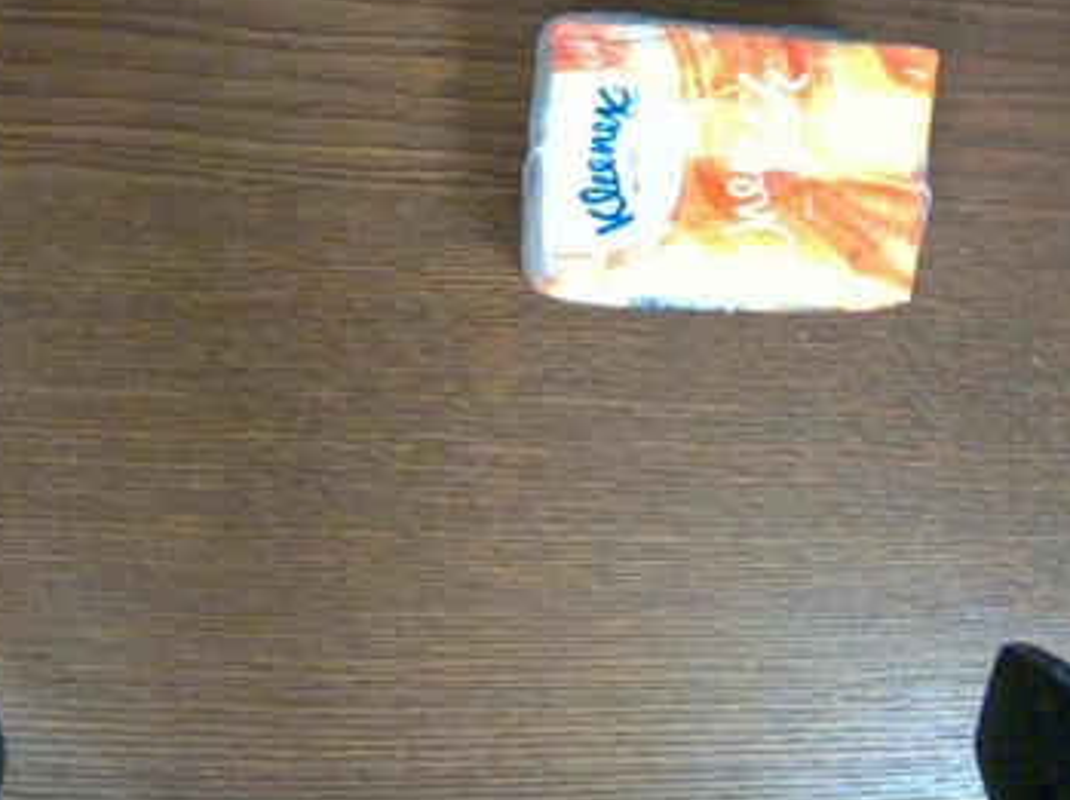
### width of the orange Kleenex tissue pack seen at (x=737, y=160)? I need it in mm.
52

### So how long's the orange Kleenex tissue pack seen at (x=737, y=160)? I need it in mm.
77

